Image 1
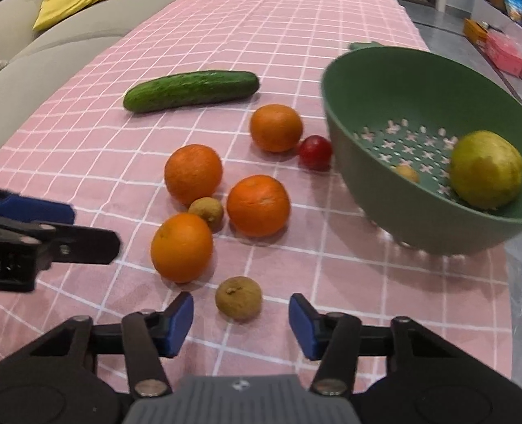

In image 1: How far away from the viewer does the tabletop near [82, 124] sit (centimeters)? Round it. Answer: about 34cm
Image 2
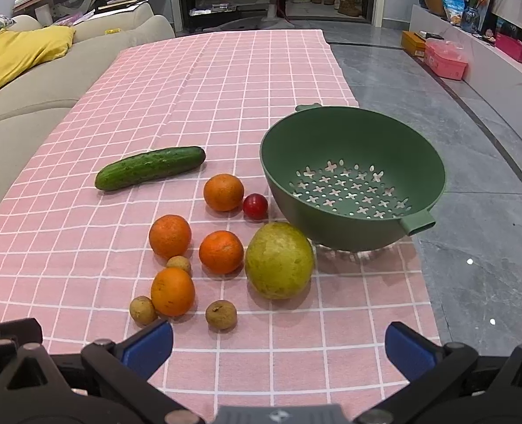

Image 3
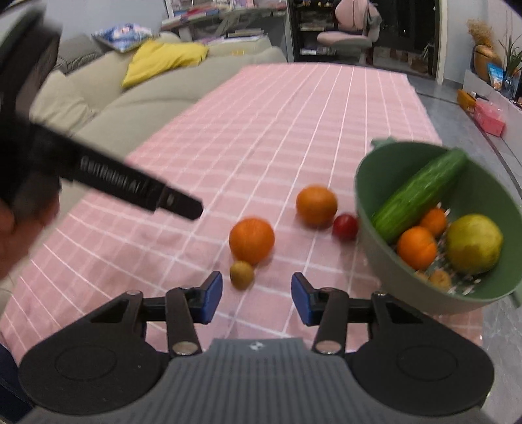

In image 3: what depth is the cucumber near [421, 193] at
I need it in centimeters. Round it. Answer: about 20cm
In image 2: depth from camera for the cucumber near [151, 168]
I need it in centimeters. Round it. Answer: about 42cm
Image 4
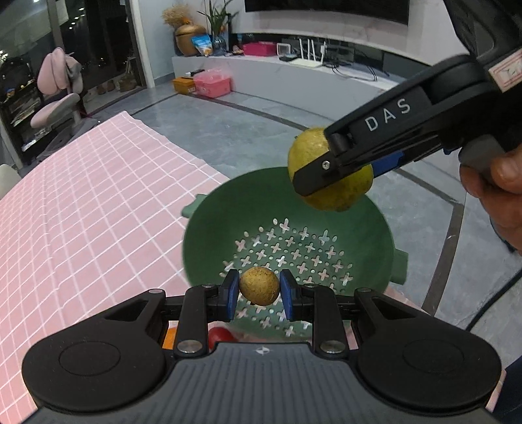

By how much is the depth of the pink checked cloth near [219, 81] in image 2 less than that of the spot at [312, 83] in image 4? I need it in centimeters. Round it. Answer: 67cm
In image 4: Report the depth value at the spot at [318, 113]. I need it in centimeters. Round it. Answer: about 145cm
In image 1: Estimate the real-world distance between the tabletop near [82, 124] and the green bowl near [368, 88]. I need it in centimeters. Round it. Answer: about 34cm
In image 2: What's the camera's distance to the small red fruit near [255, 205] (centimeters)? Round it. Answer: about 37cm
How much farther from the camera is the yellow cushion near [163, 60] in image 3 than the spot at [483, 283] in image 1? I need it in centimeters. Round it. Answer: 84cm
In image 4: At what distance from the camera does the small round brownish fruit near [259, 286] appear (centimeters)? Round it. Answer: about 13cm
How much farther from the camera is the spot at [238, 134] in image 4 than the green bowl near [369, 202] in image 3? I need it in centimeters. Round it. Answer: 109cm
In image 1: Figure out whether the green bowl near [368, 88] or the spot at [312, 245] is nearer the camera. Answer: the spot at [312, 245]
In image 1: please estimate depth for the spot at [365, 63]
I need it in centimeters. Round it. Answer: about 23cm
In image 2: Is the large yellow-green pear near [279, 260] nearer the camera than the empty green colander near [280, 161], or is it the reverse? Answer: the large yellow-green pear
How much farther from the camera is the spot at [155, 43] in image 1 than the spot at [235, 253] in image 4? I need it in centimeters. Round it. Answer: 19cm
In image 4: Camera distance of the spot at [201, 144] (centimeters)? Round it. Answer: about 128cm
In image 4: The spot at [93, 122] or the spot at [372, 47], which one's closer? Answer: the spot at [372, 47]
